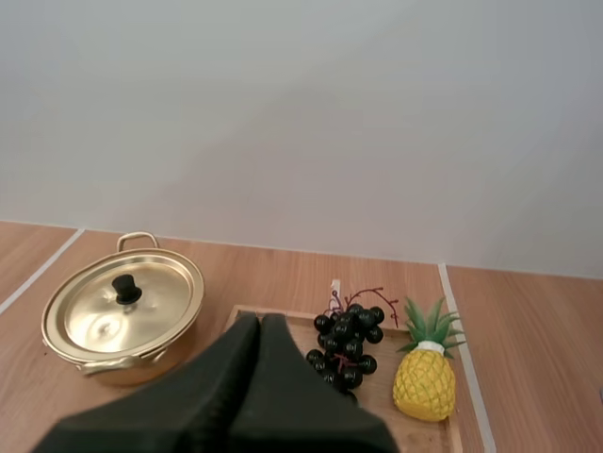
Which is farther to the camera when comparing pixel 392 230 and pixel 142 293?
pixel 392 230

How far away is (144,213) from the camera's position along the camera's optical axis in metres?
0.603

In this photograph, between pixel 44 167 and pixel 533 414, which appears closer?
pixel 533 414

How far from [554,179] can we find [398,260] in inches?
9.44

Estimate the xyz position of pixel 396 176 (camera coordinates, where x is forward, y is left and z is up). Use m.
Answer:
(0.502, -0.126, 0.072)

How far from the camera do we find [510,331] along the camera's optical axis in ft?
1.563

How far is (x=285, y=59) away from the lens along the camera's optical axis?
16.85 inches

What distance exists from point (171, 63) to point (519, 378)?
0.559 meters

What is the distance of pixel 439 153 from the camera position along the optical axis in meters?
0.474

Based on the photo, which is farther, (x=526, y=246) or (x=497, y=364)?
(x=526, y=246)

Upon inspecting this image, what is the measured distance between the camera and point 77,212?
0.621 m

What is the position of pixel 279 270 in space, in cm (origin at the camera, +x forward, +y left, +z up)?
(56.9, 3.9, -6.3)

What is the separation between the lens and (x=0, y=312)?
492 mm

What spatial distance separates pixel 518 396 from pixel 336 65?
0.427m

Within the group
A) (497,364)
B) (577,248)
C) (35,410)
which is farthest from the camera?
(577,248)

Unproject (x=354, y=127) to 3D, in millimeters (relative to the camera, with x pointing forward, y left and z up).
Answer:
(468, -64, 130)

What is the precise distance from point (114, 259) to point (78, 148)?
197 millimetres

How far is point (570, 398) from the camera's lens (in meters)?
0.402

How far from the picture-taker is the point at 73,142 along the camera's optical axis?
0.536 metres

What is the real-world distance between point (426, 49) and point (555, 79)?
14.8 centimetres

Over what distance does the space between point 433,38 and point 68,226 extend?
0.644 meters

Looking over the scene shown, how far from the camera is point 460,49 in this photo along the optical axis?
399mm

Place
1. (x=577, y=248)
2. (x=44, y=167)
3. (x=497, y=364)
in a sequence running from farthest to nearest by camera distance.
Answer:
(x=44, y=167), (x=577, y=248), (x=497, y=364)
